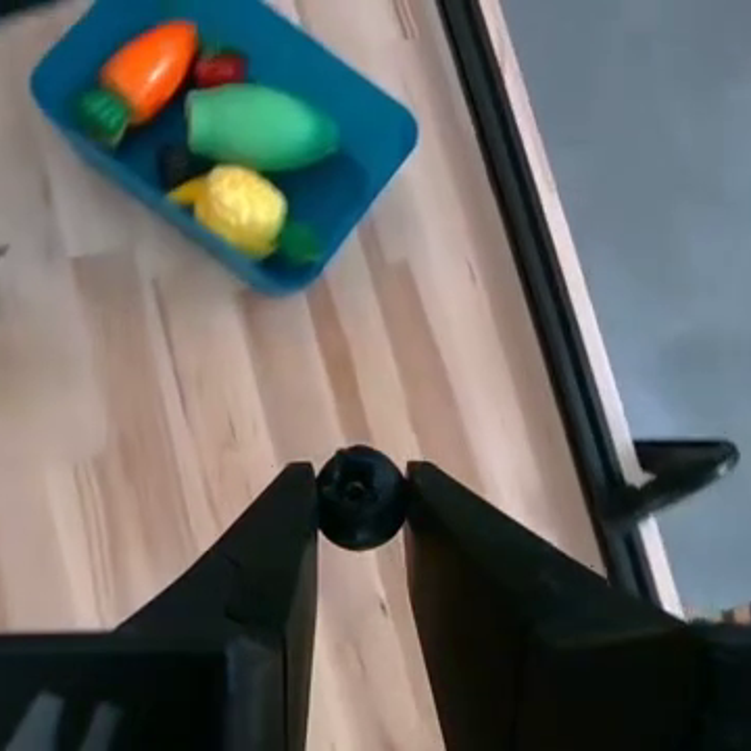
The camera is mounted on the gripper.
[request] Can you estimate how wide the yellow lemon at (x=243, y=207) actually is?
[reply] Roughly 0.057 metres.
